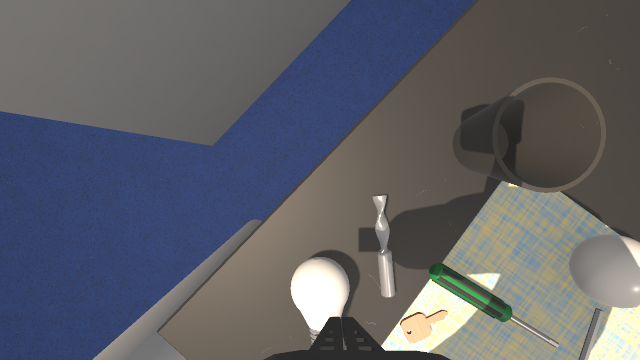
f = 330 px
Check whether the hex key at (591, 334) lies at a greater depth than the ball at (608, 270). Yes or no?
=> Yes
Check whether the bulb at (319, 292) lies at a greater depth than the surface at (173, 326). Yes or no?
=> No
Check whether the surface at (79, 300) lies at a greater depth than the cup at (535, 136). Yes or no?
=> Yes
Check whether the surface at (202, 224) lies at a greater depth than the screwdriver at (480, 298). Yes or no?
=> Yes
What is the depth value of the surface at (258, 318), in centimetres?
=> 29.1
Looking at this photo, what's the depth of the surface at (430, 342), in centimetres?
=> 29.3
